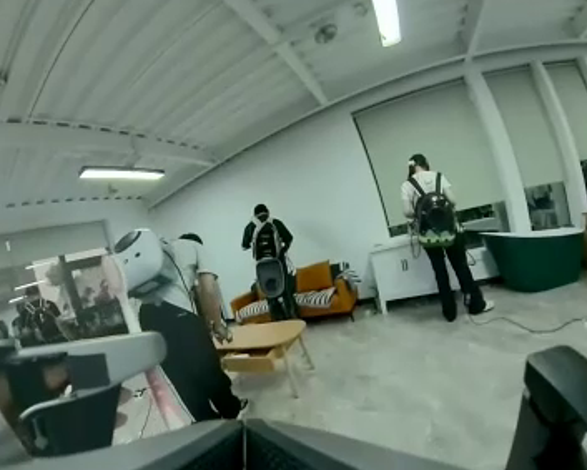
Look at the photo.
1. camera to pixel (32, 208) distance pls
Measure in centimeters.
274.1
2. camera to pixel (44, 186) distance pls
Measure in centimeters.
255.5
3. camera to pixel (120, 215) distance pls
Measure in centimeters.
419.2
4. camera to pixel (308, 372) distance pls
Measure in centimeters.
192.2
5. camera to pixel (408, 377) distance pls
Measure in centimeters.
155.2
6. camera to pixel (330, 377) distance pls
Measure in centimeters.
177.7
